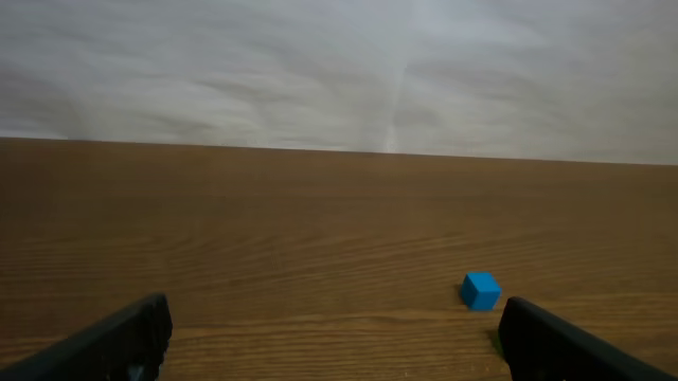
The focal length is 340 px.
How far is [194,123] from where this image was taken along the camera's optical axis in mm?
591

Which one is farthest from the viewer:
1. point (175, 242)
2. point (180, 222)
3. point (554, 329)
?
point (180, 222)

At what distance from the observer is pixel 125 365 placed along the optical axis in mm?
83

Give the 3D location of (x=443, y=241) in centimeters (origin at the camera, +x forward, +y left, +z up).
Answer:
(44.7, -14.6, -6.6)

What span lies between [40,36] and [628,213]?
969 mm

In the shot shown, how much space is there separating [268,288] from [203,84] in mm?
380

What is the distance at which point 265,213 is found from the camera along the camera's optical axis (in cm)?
45.3

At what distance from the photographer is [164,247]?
37.1 cm

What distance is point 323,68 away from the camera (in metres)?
0.580

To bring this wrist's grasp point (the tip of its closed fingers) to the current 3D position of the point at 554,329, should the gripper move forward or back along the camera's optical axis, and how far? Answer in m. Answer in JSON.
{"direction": "back", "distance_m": 0.022}

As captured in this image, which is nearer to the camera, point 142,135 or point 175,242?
point 175,242

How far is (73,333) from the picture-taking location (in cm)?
27.1

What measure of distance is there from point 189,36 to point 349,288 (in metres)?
0.442

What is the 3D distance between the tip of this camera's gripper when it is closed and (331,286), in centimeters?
26.3

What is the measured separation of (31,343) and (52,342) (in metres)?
0.014

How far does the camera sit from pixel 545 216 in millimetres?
540

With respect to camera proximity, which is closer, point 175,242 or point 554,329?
point 554,329

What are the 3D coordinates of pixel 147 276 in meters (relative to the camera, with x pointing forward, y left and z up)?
(0.332, 0.178, -0.083)

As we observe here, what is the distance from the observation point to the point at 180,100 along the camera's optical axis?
566mm

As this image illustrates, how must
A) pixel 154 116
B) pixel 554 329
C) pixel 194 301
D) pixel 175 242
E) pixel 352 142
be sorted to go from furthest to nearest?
pixel 352 142
pixel 154 116
pixel 175 242
pixel 194 301
pixel 554 329

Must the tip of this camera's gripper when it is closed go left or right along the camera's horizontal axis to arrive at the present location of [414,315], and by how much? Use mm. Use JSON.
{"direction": "right", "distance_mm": 80}

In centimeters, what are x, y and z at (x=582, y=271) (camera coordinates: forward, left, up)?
(42.6, -31.4, -10.1)

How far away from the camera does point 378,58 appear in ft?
1.929

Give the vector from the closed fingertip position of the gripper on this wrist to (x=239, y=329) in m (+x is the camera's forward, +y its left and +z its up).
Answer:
(0.198, 0.079, -0.084)

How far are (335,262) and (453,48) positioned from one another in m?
0.447

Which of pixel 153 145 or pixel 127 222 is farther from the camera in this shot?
pixel 153 145

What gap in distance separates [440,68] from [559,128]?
0.326 m
